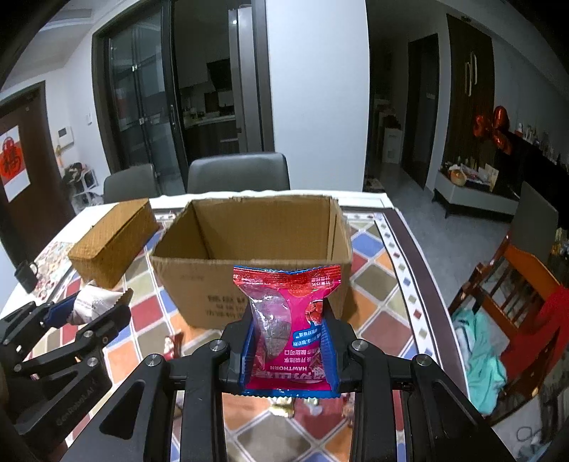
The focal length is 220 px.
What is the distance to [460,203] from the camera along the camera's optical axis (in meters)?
1.682

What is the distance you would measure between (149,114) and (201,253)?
5.469 feet

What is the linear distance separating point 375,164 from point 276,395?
351.9 cm

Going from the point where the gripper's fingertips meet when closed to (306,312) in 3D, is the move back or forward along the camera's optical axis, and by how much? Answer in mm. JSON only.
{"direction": "back", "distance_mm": 31}

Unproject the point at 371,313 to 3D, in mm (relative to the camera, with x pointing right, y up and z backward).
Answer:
(135, -110, -324)

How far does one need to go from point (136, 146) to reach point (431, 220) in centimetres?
283.6

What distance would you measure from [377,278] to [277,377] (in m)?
0.341

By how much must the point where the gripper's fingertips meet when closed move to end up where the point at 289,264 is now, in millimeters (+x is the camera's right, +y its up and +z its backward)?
(1, 18, -77)

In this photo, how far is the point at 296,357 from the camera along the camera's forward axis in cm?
8.9

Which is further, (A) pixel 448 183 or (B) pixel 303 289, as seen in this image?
(A) pixel 448 183

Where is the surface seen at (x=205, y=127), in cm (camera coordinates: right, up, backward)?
(-131.4, 187.6, -295.5)

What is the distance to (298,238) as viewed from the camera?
364 mm

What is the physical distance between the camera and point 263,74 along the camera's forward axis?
100.2 centimetres

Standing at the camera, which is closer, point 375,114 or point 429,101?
point 429,101

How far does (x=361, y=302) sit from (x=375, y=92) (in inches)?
154.89

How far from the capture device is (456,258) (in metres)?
1.403

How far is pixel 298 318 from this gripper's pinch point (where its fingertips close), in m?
0.033

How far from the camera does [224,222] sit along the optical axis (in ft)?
1.153

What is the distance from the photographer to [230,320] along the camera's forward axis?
28.3 cm

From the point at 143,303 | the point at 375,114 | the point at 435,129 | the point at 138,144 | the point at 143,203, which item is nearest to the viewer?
the point at 143,303

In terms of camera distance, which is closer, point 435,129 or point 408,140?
point 435,129

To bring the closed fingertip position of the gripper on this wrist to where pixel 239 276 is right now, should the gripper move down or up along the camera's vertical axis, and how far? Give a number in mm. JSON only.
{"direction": "up", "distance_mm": 21}

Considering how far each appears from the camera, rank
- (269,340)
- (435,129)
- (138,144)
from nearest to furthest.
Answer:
(269,340), (138,144), (435,129)

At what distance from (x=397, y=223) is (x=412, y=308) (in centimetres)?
26.7

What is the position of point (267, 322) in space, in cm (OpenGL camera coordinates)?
(-0.9, -3.5, -9.6)

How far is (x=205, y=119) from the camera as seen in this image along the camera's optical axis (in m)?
2.977

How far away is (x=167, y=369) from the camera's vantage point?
6.1 cm
